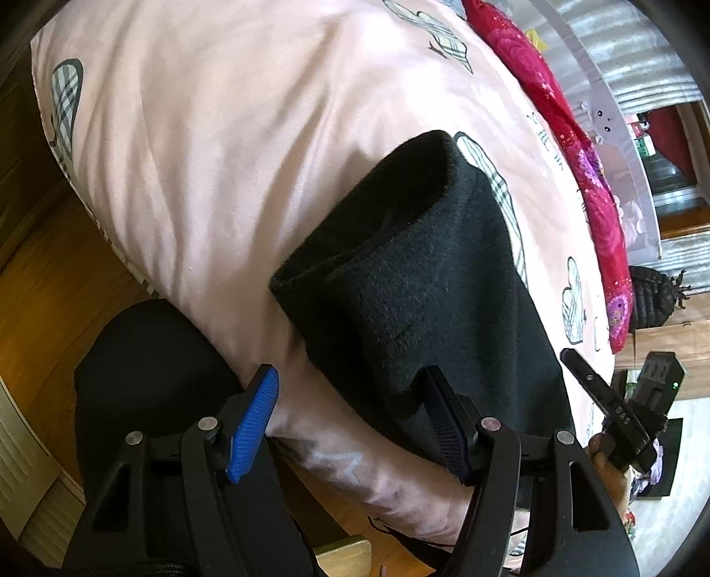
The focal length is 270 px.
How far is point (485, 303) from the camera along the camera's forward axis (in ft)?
0.48

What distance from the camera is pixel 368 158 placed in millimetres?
158

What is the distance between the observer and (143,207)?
4.41 inches

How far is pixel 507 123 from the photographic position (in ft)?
1.19

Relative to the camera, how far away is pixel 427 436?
0.13m

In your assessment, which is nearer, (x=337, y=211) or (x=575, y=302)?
(x=337, y=211)

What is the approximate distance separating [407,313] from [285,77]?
169 mm

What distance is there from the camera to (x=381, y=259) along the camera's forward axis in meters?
0.10

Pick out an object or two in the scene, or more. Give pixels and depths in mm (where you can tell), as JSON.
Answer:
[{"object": "pink bed", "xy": [222, 133], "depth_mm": 123}, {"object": "red quilt", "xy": [577, 147]}, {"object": "black chair seat", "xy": [147, 377], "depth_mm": 124}, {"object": "black pants", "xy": [422, 284]}]

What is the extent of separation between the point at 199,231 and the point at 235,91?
0.09 meters

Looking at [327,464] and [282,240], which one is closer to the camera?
[282,240]

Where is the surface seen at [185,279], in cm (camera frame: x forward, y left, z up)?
(12.9, 8.7, 1.0)

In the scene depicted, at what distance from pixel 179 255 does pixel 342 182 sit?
10.0 cm

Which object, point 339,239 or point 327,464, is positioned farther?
point 327,464

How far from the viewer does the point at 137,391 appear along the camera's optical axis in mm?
119

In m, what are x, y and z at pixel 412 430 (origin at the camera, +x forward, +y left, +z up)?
(0.128, -0.033, -0.069)

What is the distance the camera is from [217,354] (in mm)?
145

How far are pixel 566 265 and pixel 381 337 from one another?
20.82 inches
